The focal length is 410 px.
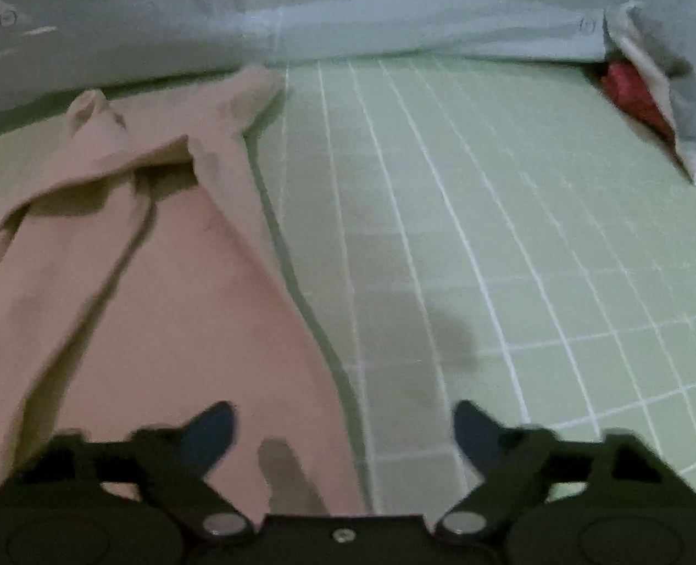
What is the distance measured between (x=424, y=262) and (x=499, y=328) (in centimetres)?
5.7

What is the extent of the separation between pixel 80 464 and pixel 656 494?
11.1 cm

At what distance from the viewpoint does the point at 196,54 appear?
403mm

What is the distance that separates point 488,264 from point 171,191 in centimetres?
21.5

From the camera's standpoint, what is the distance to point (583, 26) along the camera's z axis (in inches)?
16.51

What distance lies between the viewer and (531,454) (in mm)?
75

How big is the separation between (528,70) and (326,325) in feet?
1.563

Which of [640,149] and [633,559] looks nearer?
[633,559]

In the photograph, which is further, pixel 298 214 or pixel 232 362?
pixel 298 214

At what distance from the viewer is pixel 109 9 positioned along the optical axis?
0.320 m

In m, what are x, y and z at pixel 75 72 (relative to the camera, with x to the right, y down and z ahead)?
(-0.338, -0.270, 0.380)

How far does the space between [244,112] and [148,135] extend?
95 millimetres

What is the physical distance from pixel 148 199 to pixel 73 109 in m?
0.201

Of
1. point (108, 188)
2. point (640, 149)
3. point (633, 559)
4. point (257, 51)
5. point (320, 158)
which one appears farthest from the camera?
point (257, 51)

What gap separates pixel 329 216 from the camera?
10.12 inches

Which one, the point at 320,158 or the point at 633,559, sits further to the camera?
the point at 320,158

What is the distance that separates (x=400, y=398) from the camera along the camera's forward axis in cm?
18.1

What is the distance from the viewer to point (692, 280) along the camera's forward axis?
0.748 ft

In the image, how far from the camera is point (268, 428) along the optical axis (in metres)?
0.171

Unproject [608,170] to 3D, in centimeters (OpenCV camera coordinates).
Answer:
(23.8, -10.7, 31.2)

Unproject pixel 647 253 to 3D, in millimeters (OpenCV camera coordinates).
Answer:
(221, -26, 244)

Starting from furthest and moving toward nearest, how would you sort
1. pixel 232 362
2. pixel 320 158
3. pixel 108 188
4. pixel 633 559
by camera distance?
pixel 320 158
pixel 108 188
pixel 232 362
pixel 633 559

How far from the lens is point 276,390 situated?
0.183 metres
